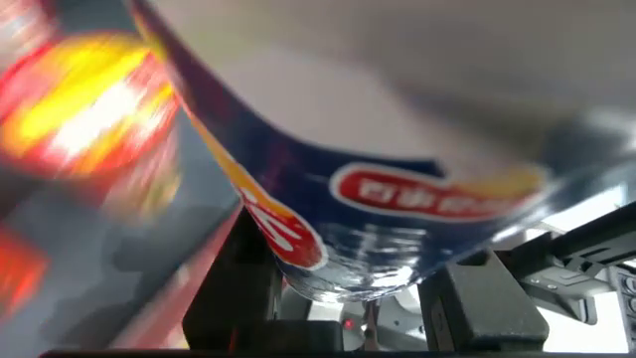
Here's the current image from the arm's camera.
distance camera the spot at pixel (620,311)
(in cm)
40.3 centimetres.
I'm wondering how far the spot at pixel (108,14) is from the spot at pixel (619,306). (in cm)
67.7 centimetres.
what depth is the spot at pixel (619,306) at
(in cm)
40.6 centimetres.
Tell me how far into the scene the spot at pixel (108,14) sits, measured from the camera. (in cm)
31.9 centimetres.
